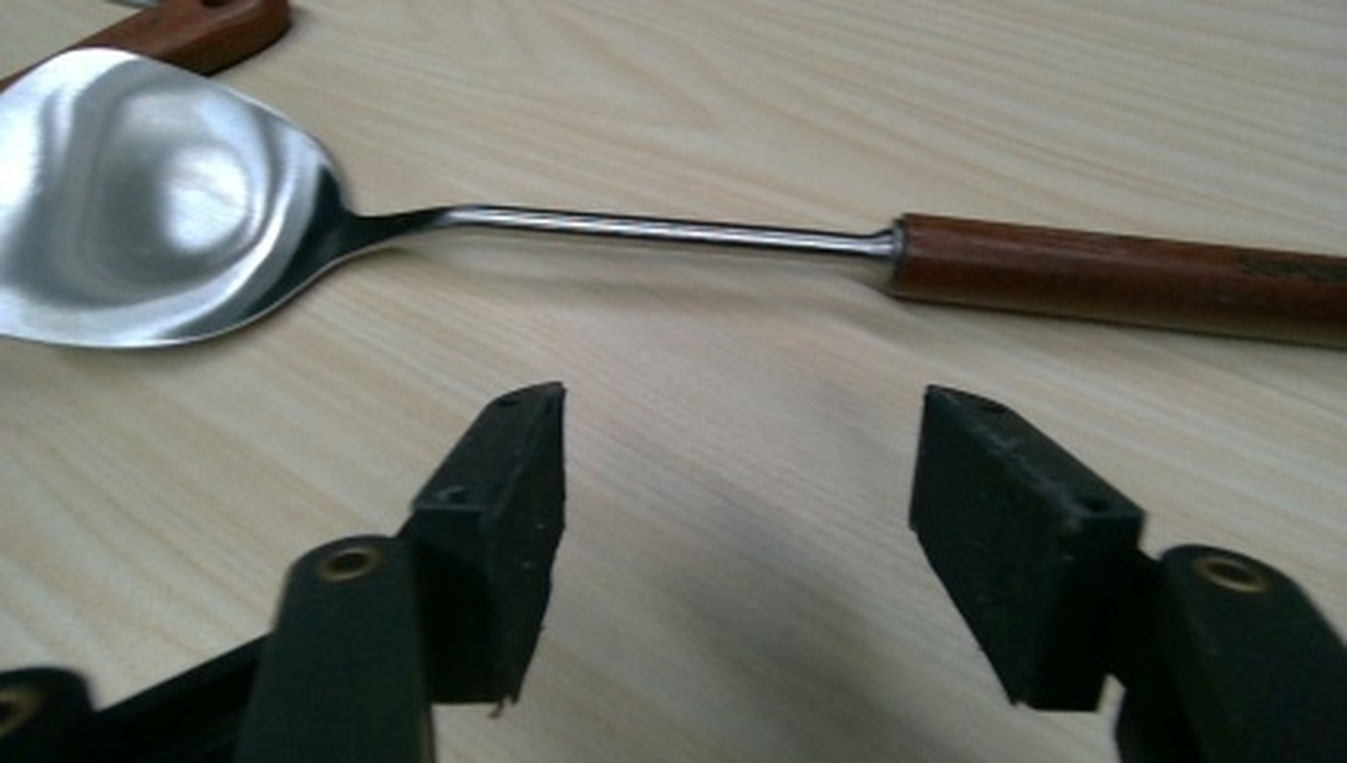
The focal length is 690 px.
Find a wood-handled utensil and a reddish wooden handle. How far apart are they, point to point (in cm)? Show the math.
Wood-handled utensil: pixel (185, 224), depth ≈ 16.2 cm
Reddish wooden handle: pixel (1199, 287), depth ≈ 14.2 cm
Gap across the image ≈ 22.5 cm
Depth gap = 16.2 - 14.2 = 2.0 cm
Distance = sqrt(gap across the image^2 + depth gap^2) = sqrt(22.5^2 + 2.0^2) = 22.6 cm
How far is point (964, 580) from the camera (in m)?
0.085
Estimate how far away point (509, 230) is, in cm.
16.1
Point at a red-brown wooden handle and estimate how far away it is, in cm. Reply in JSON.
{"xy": [189, 36], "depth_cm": 19.3}
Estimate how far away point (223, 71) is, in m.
0.204
